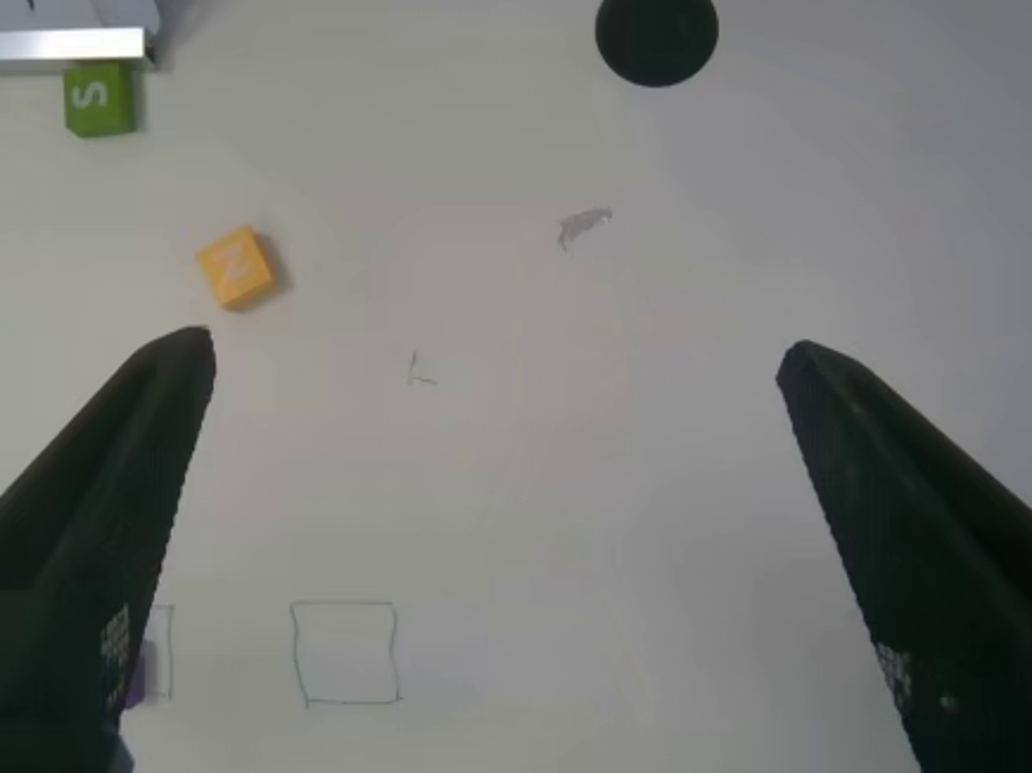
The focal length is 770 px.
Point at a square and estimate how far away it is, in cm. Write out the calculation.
Pixel: (342, 629)
Edge pixels: (343, 602), (346, 704)
Size in the image = sqrt((346 - 343)^2 + (704 - 602)^2) = 102 px
Actual size: about 4.8 cm
Depth = focal length * actual size / size in the image = 770 * 4.8 / 102 = 36.2 cm
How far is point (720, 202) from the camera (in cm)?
36.7
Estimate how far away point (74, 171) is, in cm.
39.0
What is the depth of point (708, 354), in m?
0.36
